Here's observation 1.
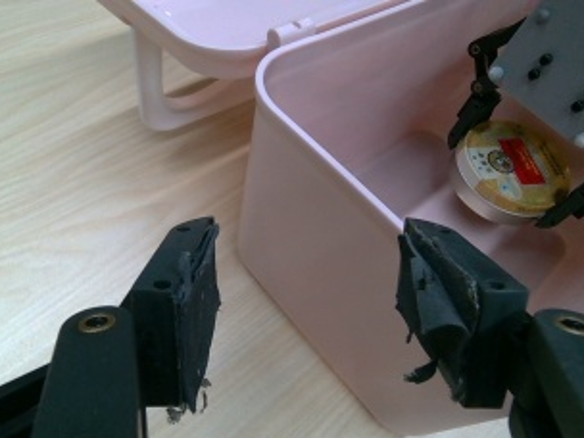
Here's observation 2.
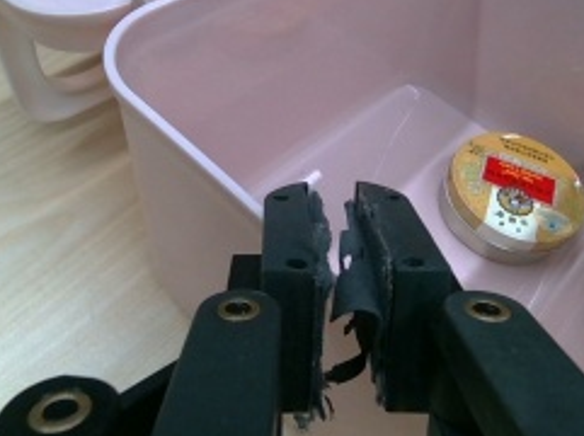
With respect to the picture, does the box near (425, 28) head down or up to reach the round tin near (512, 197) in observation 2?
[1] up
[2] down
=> 2
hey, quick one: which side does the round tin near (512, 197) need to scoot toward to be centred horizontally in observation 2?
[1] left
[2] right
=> 1
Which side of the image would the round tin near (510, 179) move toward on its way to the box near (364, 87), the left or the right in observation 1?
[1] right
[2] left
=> 2
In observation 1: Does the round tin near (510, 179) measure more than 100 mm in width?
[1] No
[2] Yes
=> 1
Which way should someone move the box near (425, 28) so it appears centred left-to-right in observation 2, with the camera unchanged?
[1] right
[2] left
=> 2
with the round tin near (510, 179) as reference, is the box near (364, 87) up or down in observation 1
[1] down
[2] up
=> 2
